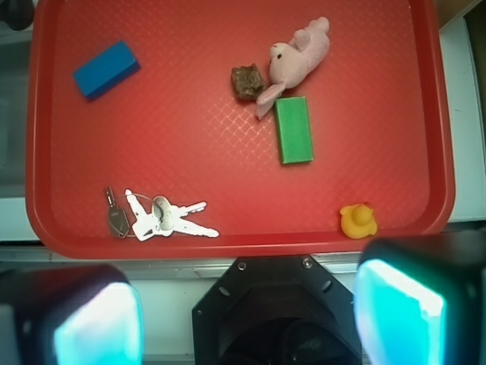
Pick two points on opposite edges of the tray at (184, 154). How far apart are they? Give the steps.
True span ≈ 40.7 cm
Edge pixels: (29, 109), (446, 103)
Span in pixels = √((446 - 29)² + (109 - 103)²) = 417 px
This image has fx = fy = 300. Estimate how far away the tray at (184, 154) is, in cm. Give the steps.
Depth = focal length × true span / span in pixels = 300 × 40.7 / 417 = 29.3 cm
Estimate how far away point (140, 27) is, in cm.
29.8
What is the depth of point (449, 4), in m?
0.278
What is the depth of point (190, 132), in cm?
29.1
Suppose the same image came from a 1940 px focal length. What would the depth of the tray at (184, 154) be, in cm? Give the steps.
Depth = focal length × true span / span in pixels = 1940 × 40.7 / 417 = 189.3 cm
